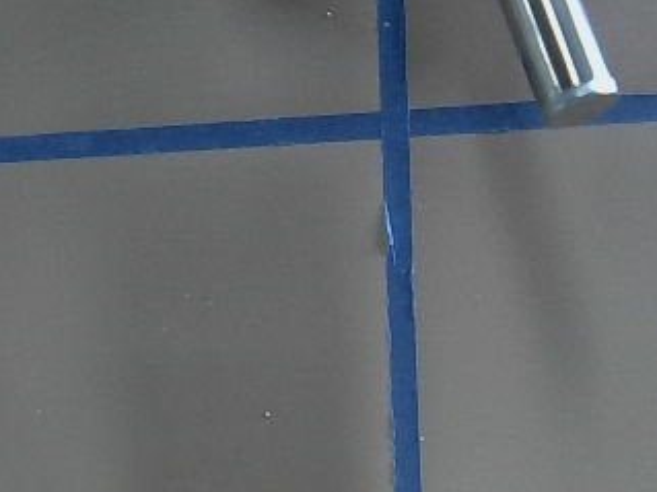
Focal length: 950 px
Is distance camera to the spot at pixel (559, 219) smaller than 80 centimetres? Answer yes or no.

yes

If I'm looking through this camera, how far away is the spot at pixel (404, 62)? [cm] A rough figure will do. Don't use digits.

thirty-five centimetres

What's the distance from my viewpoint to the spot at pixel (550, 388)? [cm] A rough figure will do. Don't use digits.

thirty-three centimetres

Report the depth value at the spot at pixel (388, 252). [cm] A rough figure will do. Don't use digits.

thirty-five centimetres

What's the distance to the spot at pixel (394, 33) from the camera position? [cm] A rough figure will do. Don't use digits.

thirty-five centimetres

